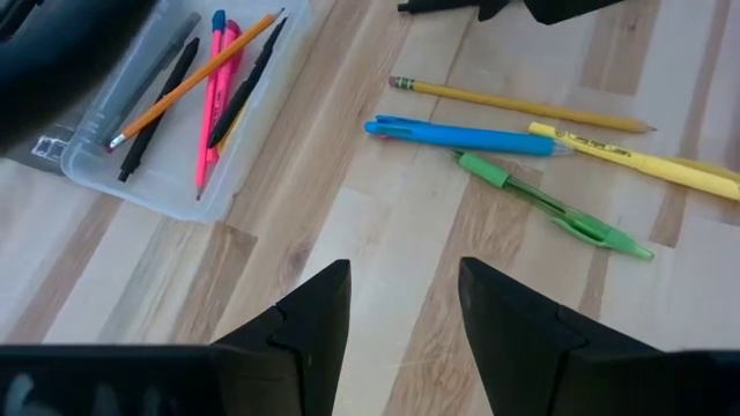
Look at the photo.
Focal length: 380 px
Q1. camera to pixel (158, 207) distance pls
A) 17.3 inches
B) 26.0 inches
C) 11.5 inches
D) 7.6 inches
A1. C

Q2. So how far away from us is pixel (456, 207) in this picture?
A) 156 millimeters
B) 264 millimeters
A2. B

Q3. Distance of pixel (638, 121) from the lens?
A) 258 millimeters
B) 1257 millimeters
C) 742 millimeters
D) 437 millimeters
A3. A

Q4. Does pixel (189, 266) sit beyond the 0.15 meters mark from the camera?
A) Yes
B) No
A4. A

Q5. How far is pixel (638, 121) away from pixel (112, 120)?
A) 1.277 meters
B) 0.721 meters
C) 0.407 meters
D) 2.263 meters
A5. C

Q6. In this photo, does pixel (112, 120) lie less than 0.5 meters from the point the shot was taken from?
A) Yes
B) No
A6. A

